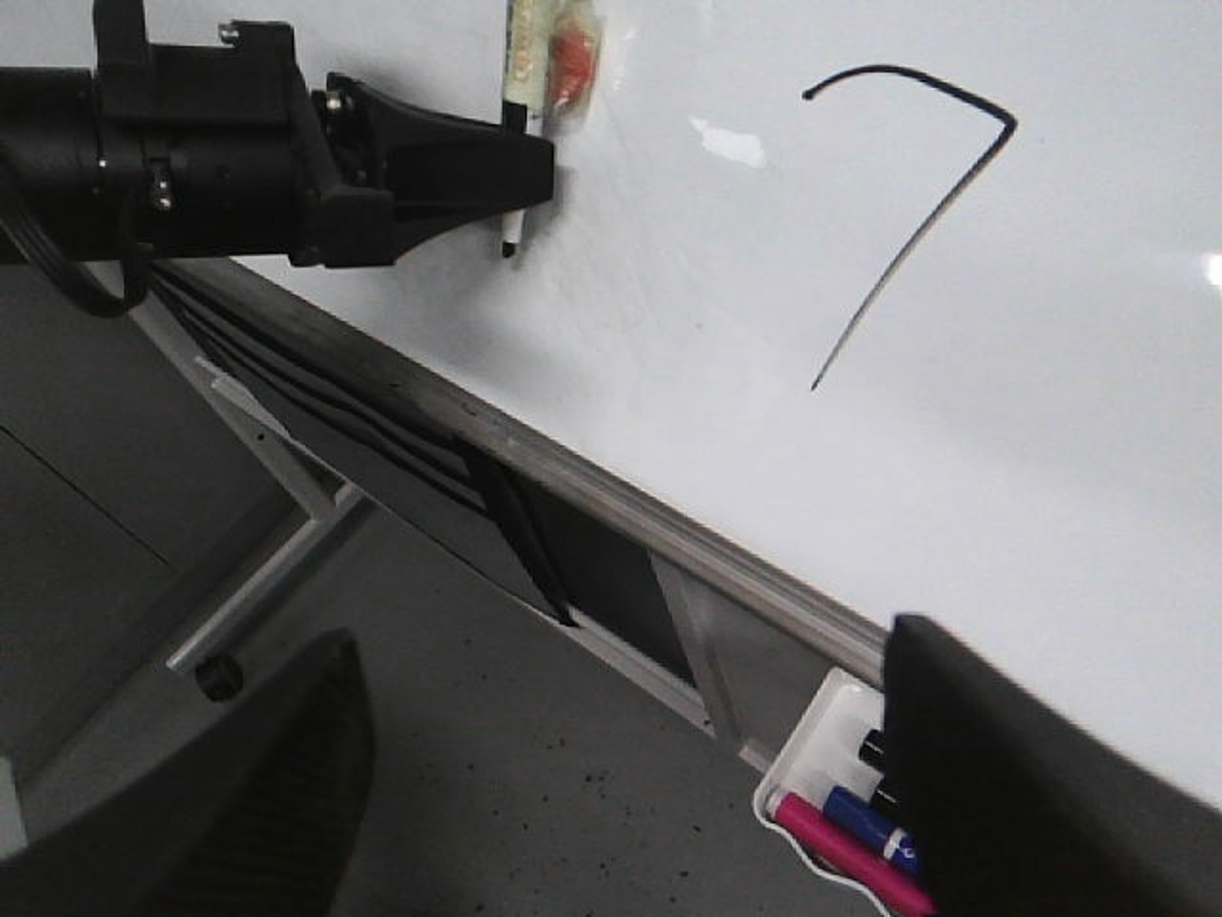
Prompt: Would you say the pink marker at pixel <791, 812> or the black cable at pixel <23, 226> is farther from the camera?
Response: The pink marker

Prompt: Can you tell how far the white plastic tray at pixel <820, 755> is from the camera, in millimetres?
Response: 443 mm

